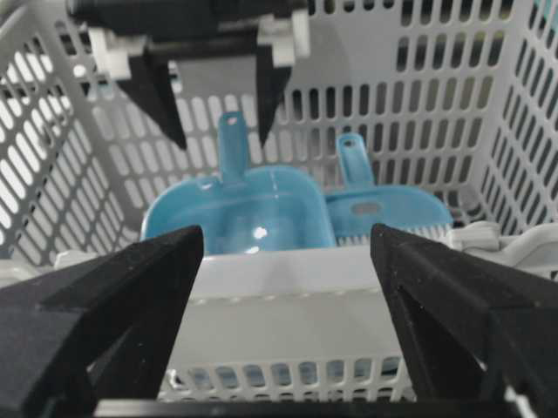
camera range to the surface at (275,185) = 0.455 metres.
range the surface at (380,345) to the surface at (275,185) = 0.198 metres.
measured depth of the surface at (343,300) = 0.254 metres.
sensor-to-surface at (87,151) distance = 0.498 metres.
relative depth the surface at (149,132) wrt the surface at (23,376) = 0.428 metres.
the surface at (380,345) camera depth = 0.287 metres.
true distance the surface at (149,132) to the surface at (373,299) = 0.319 metres.
